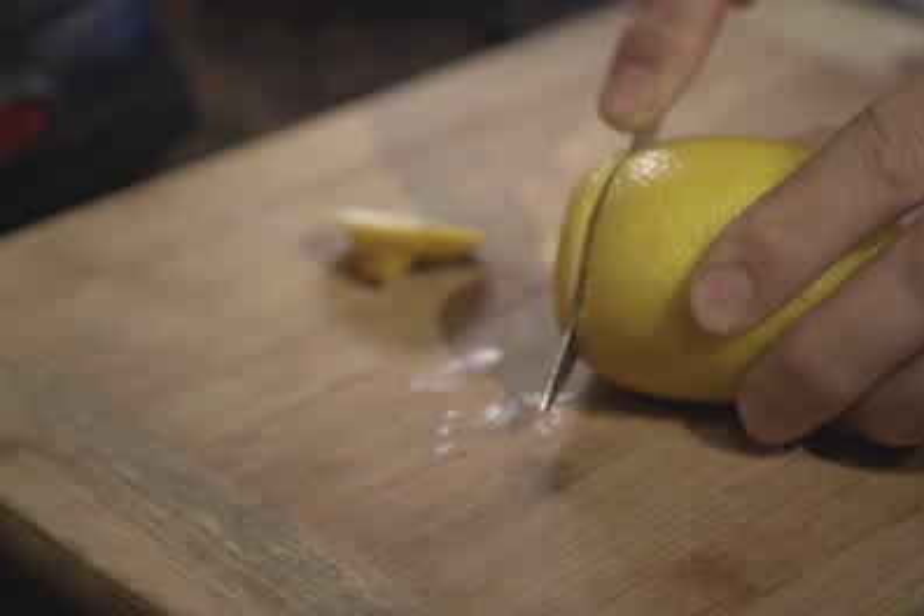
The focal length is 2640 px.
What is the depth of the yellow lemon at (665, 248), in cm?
59.2
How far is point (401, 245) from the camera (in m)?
0.678
